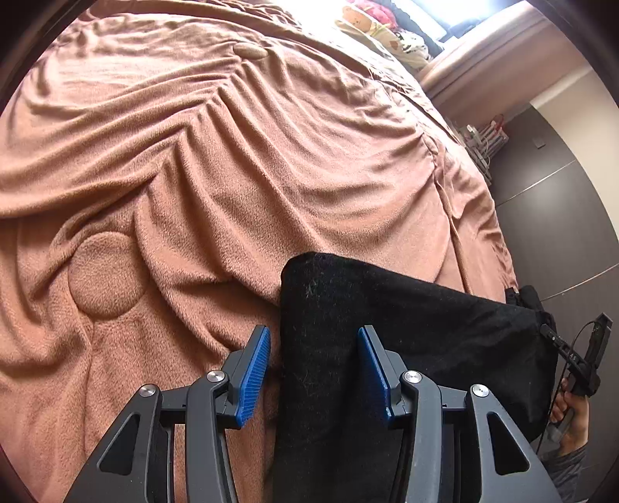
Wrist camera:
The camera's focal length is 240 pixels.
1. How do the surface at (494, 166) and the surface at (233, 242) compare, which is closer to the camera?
The surface at (233, 242)
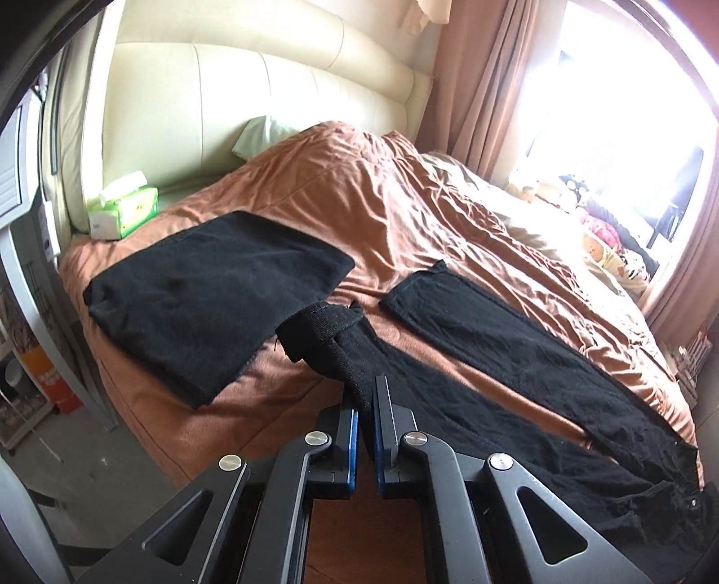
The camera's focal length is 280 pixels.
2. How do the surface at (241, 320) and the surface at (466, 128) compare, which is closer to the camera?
The surface at (241, 320)
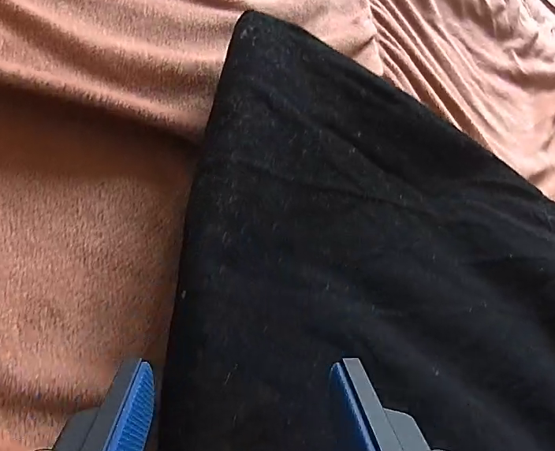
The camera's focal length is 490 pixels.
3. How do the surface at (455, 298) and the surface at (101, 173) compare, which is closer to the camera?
The surface at (101, 173)
